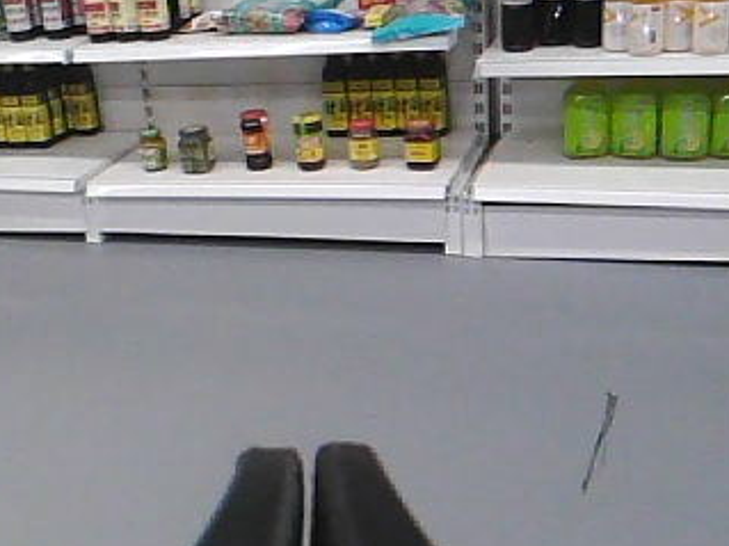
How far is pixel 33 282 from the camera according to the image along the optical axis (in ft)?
8.194

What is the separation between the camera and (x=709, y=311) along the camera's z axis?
2.133m

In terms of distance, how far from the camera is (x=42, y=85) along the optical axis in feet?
9.340

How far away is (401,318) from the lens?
2.199m

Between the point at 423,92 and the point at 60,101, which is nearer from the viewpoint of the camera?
the point at 423,92

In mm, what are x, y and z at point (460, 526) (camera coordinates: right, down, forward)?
(133, 357, 1607)

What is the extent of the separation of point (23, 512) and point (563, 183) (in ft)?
4.152

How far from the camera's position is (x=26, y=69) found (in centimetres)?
285.3

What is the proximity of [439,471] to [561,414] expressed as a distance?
0.247 metres

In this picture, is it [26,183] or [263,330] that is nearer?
[263,330]

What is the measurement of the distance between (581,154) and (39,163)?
1.327 metres

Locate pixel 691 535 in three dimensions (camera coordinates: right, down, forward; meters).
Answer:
(0.435, 0.352, 1.554)

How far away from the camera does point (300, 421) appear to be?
1.883 m

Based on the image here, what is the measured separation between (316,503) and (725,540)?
5.098 ft

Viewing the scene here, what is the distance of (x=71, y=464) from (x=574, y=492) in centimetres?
78.7

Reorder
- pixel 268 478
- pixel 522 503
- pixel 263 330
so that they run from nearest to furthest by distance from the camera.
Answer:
pixel 268 478
pixel 522 503
pixel 263 330

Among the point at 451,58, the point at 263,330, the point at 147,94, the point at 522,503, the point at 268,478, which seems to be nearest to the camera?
the point at 268,478

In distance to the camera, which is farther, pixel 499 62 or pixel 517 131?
pixel 517 131

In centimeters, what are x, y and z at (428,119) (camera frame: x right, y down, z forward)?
(14.4, -34.7, 256.0)

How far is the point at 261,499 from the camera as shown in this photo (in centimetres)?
10.2

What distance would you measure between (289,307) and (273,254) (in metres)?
0.283

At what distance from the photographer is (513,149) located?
101.15 inches

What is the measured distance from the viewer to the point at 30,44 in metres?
2.637
